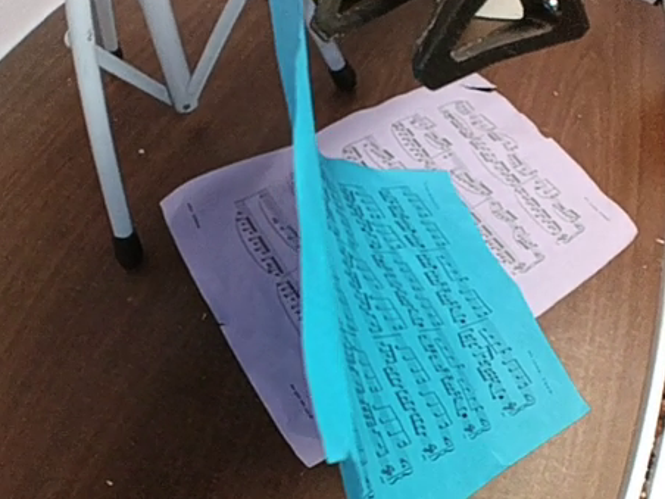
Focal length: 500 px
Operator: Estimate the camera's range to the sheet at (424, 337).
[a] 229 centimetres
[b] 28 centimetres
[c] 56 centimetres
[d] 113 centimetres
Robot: [b] 28 centimetres
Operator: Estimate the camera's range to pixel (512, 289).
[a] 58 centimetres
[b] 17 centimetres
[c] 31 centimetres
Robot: [c] 31 centimetres
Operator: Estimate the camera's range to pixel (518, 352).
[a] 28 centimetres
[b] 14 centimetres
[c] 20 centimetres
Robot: [a] 28 centimetres
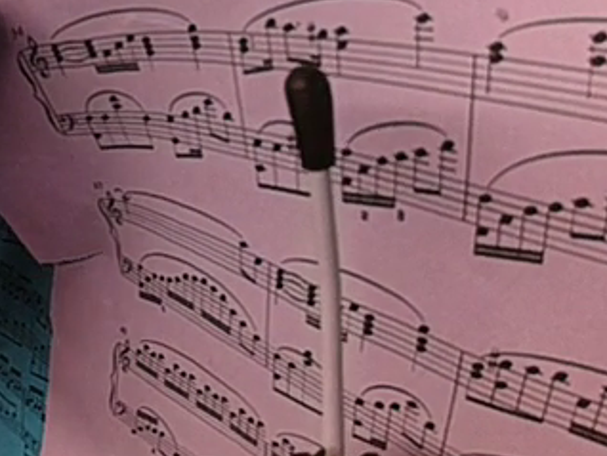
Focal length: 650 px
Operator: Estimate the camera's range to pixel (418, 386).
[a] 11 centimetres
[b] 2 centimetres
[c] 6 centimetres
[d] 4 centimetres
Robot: [a] 11 centimetres
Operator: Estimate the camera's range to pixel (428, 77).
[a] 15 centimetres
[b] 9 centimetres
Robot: [b] 9 centimetres
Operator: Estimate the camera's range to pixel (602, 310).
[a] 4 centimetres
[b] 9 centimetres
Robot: [b] 9 centimetres
